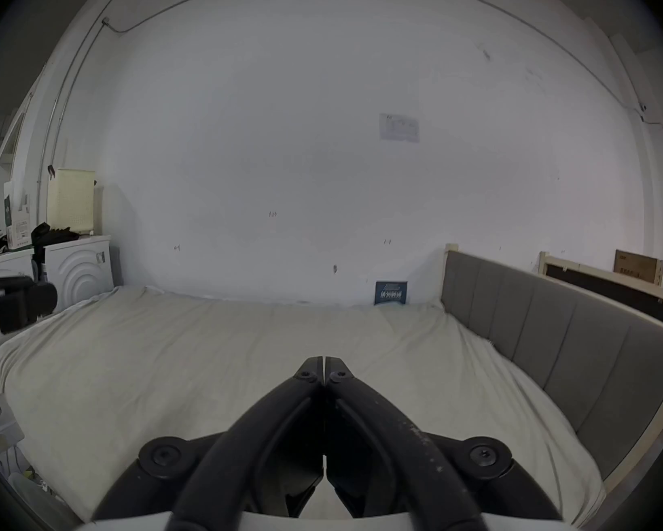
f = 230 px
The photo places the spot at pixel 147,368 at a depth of 481 mm.
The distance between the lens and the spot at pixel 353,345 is 750 mm.
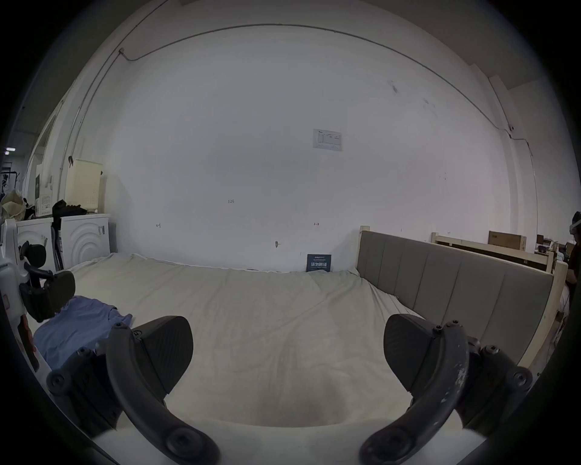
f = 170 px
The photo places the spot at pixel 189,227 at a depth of 1144 mm.
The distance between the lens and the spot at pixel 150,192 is 1094 mm.
